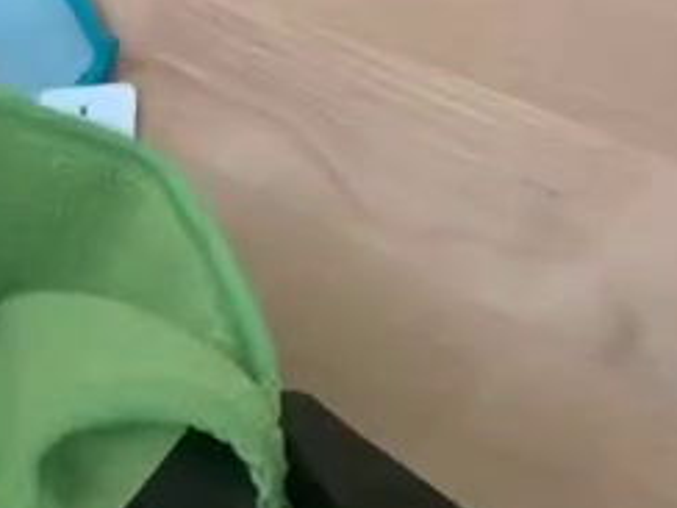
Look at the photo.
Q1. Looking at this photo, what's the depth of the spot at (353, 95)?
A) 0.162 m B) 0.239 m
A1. B) 0.239 m

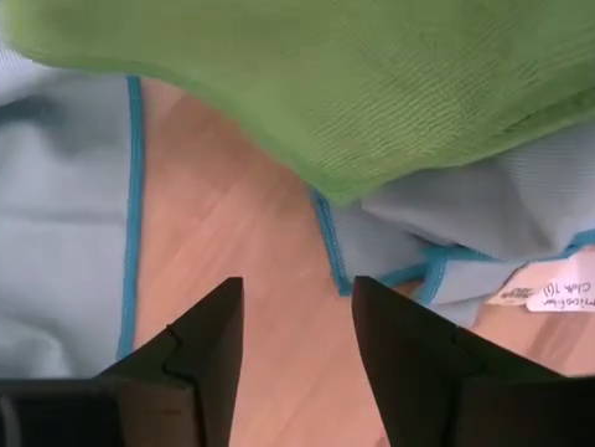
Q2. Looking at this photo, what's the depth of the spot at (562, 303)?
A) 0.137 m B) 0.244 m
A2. B) 0.244 m

